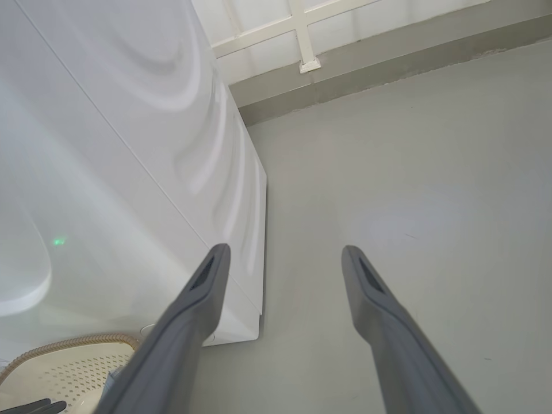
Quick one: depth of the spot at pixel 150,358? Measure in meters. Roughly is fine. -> 0.06
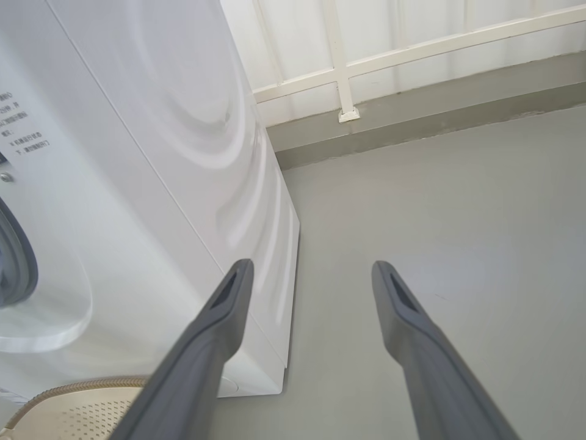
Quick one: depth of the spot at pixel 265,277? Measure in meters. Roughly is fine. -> 0.41
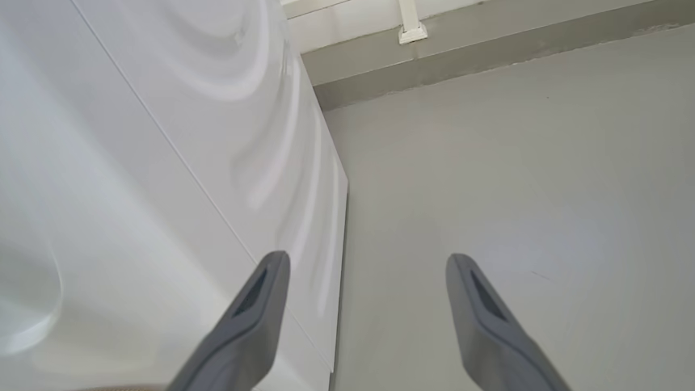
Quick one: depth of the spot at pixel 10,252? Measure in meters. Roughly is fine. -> 0.25
